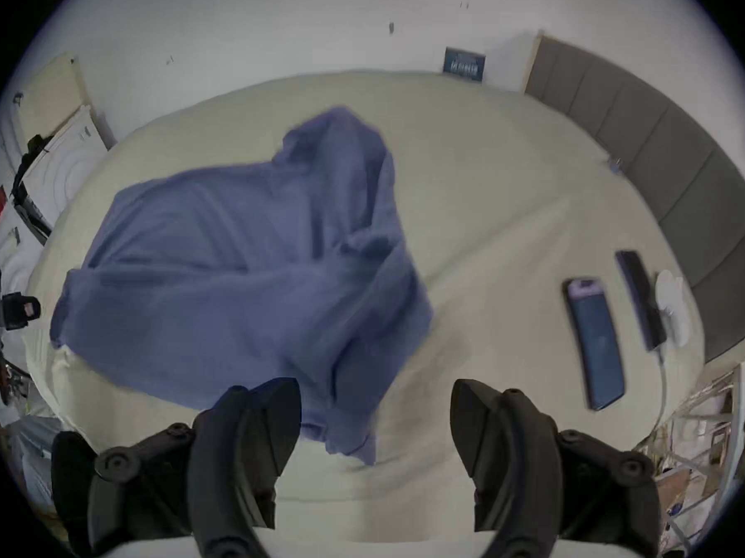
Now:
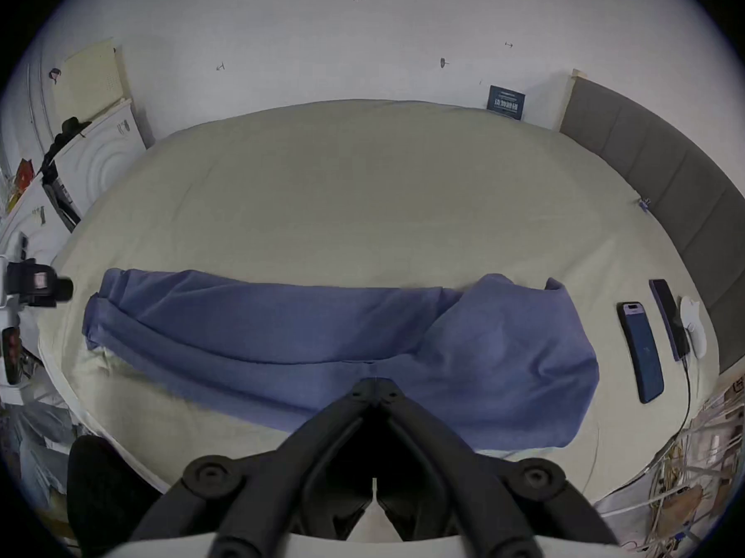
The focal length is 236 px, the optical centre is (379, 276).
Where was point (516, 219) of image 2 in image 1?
[428, 182]
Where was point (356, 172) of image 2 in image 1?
[264, 153]
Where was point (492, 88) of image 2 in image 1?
[448, 51]
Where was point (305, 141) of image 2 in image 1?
[232, 126]
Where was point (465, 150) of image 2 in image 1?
[392, 114]
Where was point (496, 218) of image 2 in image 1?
[401, 183]
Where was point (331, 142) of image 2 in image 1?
[254, 125]
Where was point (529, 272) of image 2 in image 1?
[428, 244]
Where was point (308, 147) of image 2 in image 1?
[232, 133]
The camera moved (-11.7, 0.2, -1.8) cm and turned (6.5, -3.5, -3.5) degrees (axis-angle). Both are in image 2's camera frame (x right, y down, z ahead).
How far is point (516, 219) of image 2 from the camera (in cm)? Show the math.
In image 1: (428, 182)
Lens distortion: too large to triangulate
Depth by eye ~ 30.6 cm
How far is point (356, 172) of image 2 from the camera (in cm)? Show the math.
In image 1: (264, 153)
Lens distortion: too large to triangulate
Depth by eye ~ 37.0 cm
